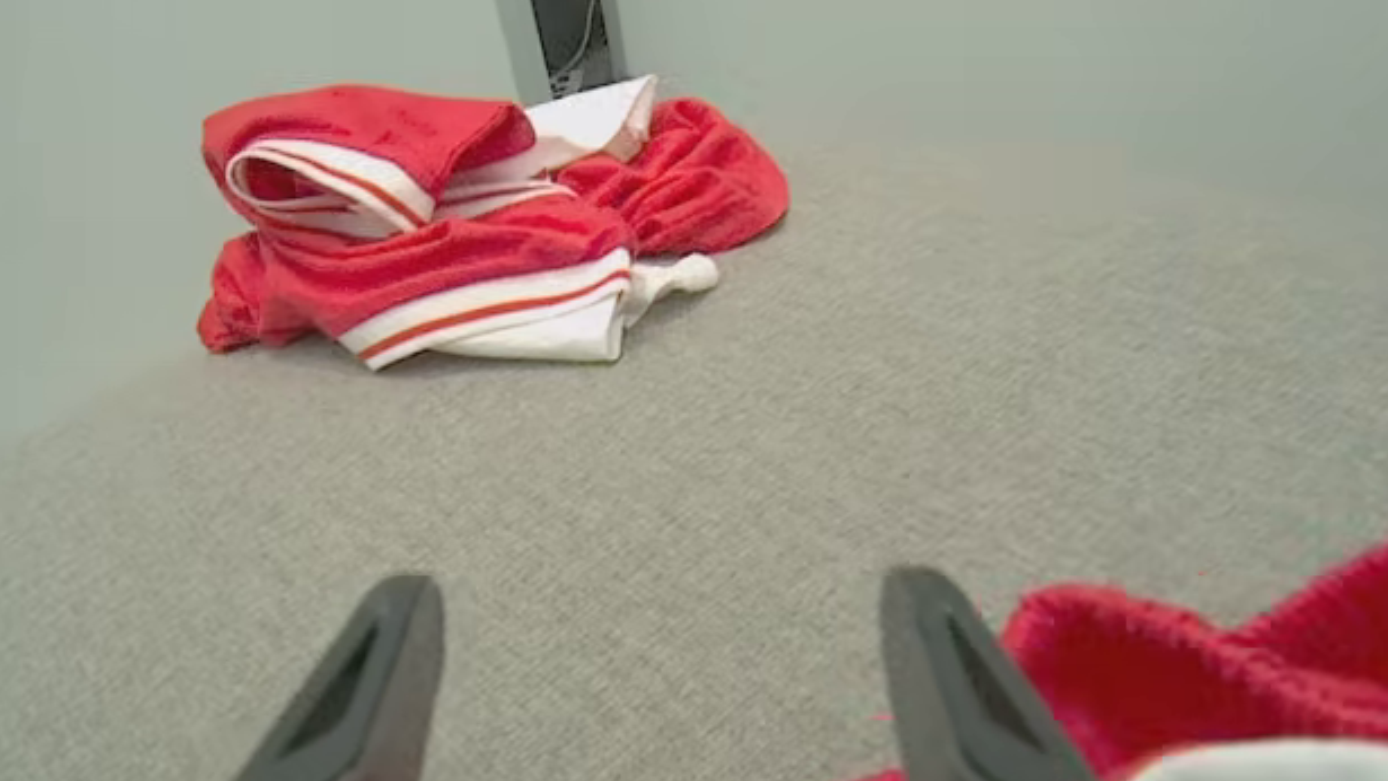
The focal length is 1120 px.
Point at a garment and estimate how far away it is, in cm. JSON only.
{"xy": [475, 224], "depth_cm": 37.1}
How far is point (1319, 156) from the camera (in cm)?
63.1
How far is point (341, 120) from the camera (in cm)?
39.7
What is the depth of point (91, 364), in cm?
79.6
